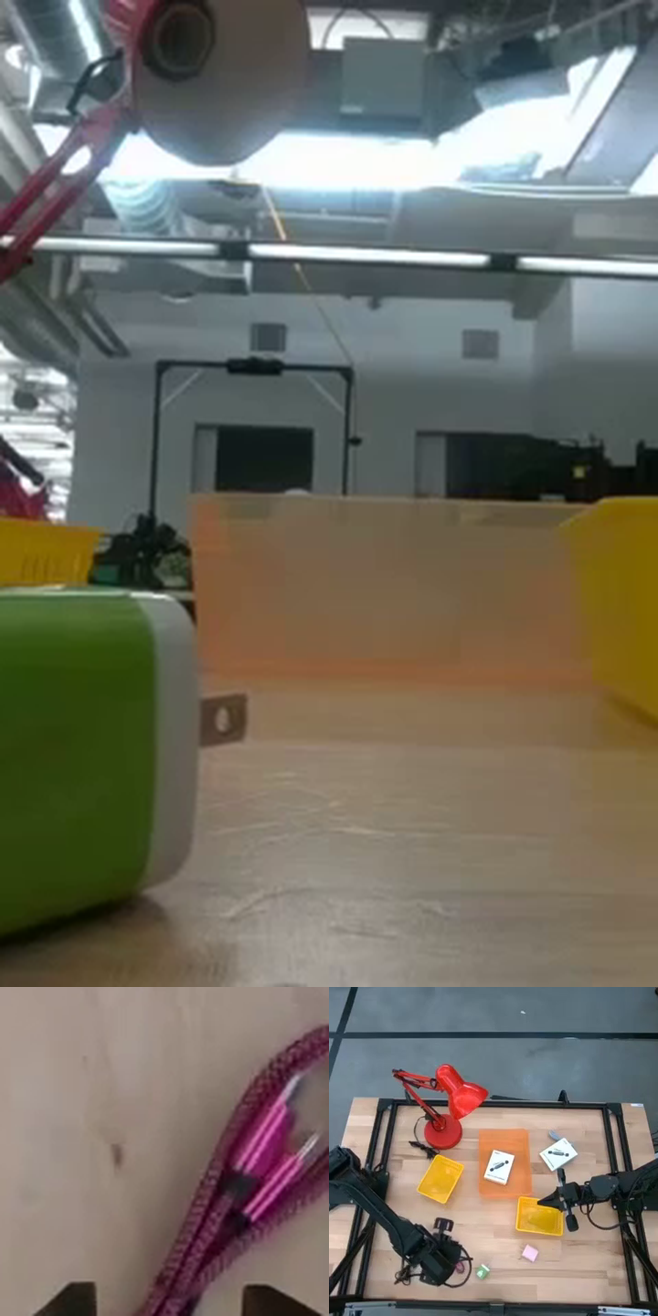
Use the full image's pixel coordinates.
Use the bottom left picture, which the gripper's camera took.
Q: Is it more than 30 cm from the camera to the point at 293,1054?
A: No
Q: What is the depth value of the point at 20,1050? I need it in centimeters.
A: 17.5
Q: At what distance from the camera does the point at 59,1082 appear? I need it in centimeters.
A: 17.5
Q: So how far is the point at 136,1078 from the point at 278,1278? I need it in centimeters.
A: 6.1
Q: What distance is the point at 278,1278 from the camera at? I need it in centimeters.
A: 17.5
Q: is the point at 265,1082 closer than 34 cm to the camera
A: Yes
